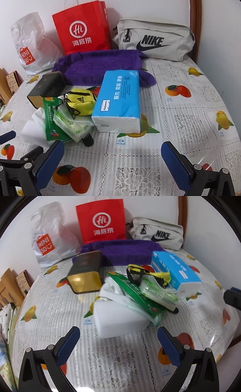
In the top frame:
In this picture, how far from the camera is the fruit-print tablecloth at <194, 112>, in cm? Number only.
25.1
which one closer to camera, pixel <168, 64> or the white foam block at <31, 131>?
white foam block at <31, 131>
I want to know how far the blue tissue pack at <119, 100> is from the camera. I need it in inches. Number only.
8.6
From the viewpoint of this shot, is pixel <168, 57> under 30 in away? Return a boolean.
True
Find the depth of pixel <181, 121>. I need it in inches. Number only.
9.3
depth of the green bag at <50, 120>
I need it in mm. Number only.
210
